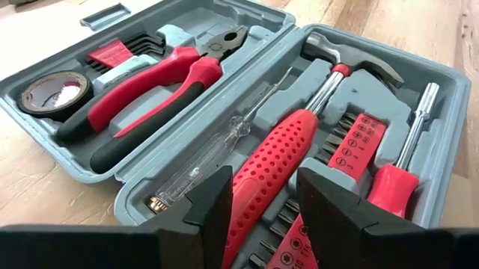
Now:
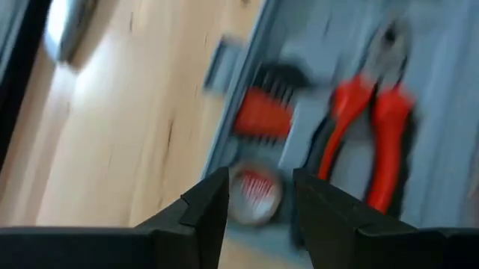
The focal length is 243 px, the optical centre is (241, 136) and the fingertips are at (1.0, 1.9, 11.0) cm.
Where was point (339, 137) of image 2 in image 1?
[150, 74]
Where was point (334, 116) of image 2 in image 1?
[157, 63]
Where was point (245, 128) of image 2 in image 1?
[91, 57]
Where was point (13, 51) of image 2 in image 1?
out of view
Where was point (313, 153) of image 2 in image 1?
[123, 78]
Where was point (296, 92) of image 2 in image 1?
[149, 53]
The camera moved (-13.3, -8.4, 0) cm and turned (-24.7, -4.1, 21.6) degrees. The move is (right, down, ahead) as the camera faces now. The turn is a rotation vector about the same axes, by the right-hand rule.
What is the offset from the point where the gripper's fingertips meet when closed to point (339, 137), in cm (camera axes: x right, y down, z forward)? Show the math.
Same point in image 1: (150, 74)
Lens distortion: small
Corrected for the turn = (150, 74) rotated by (24.7, 4.1, -21.6) degrees = (113, -7)
Shift in x = 113 − 339 = -226 px
Pixels from centre = 113 − 241 = -128 px
Depth = (focal length × move right − pixels from centre × move ahead) ÷ shift = (243 × (-13.3) − (-128) × 0) ÷ (-226) = (-3231.9 − 0) ÷ (-226) = -3231.9 ÷ (-226) = 14.3 cm
Right of the camera = (x − centre x) × depth ÷ focal length = (339 − 241) × 14.3 ÷ 243 = 5.8 cm
Down from the camera = (y − centre y) × depth ÷ focal length = (137 − 136) × 14.3 ÷ 243 = 0.1 cm
From the fingertips = (right, down, depth) − fingertips = (5.8, 0.1, 14.3) − (1.0, 1.9, 11.0) = (4.8, -1.8, 3.3) cm
Between the fingers? no
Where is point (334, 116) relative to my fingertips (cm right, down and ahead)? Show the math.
Same point in image 1: (157, 63)
Lens distortion: small
Corrected for the turn = (157, 63) rotated by (24.7, 4.1, -21.6) degrees = (112, -25)
Shift in x = 112 − 334 = -222 px
Pixels from centre = 112 − 241 = -129 px
Depth = (focal length × move right − pixels from centre × move ahead) ÷ shift = (243 × (-13.3) − (-129) × 0) ÷ (-222) = (-3231.9 − 0) ÷ (-222) = -3231.9 ÷ (-222) = 14.6 cm
Right of the camera = (x − centre x) × depth ÷ focal length = (334 − 241) × 14.6 ÷ 243 = 5.6 cm
Down from the camera = (y − centre y) × depth ÷ focal length = (116 − 136) × 14.6 ÷ 243 = -1.2 cm
From the fingertips = (right, down, depth) − fingertips = (5.6, -1.2, 14.6) − (1.0, 1.9, 11.0) = (4.6, -3.1, 3.6) cm
Between the fingers? no
